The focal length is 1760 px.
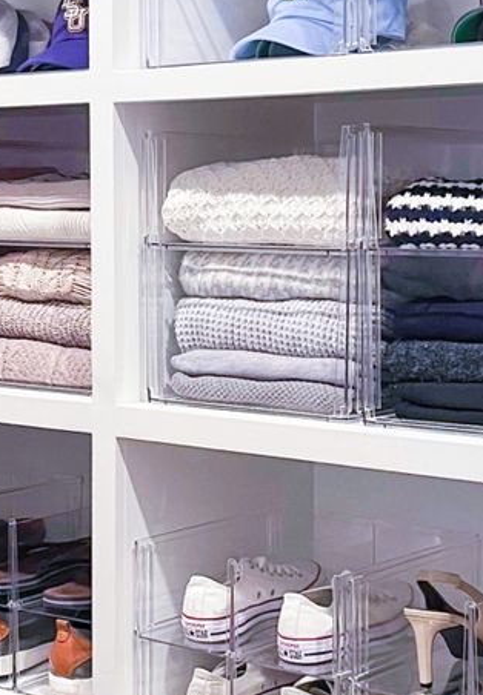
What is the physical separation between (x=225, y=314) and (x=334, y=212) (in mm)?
184

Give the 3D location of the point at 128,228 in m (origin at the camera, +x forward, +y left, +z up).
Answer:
(2.01, 0.13, 0.13)

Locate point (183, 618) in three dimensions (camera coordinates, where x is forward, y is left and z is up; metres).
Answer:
(2.02, 0.07, -0.31)

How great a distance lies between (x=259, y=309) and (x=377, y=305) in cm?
15

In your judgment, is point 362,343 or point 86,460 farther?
point 86,460

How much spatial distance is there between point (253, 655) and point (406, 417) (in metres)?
0.35

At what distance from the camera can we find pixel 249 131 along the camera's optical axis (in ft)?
7.13

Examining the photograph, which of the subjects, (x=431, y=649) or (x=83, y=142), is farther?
(x=83, y=142)

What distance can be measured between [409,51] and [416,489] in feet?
2.18

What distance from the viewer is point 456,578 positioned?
190cm

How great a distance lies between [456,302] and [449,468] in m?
0.20

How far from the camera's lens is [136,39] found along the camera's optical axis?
2000 mm

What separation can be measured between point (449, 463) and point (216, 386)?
347 millimetres

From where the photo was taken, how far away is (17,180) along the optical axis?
2.26m

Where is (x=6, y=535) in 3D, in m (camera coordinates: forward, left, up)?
(2.40, 0.32, -0.26)

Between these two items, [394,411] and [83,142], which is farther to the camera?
[83,142]

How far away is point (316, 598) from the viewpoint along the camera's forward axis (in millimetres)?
2015

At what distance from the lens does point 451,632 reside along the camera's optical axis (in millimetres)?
1843

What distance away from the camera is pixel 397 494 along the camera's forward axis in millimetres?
2224

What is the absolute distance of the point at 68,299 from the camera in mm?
2145

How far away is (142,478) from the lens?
2038 millimetres
